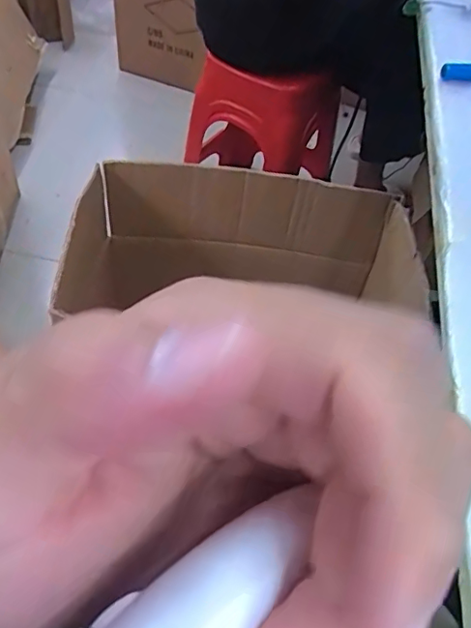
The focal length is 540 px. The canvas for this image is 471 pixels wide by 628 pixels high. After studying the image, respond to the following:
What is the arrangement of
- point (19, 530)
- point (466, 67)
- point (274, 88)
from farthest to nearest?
point (274, 88) → point (466, 67) → point (19, 530)

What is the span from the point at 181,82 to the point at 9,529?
2.404m

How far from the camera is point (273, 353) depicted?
7.6cm

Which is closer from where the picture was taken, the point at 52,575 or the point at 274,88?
the point at 52,575

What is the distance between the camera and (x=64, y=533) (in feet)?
0.287

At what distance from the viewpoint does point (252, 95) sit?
1.310m

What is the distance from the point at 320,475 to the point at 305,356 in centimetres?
3.3

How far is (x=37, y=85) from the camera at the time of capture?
7.367 feet

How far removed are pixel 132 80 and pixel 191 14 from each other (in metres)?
0.513

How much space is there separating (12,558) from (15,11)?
2.634 m

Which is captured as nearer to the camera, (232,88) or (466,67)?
(466,67)

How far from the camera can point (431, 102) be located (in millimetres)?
589

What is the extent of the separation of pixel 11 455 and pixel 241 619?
49 millimetres

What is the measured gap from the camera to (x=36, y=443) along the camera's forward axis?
0.071 m

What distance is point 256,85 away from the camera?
1.248m

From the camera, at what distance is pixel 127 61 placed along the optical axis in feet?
8.472

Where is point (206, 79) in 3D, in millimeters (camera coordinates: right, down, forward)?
(-73, -586, 1358)

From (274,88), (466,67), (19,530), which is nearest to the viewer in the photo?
(19,530)

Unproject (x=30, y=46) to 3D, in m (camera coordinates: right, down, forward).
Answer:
(-0.847, -1.100, 2.222)

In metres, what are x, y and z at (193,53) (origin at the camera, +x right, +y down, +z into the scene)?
(-0.155, -0.963, 2.008)

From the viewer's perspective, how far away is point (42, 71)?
228.4cm

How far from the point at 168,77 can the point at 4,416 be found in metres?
2.510

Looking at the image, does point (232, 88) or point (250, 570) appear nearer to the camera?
point (250, 570)
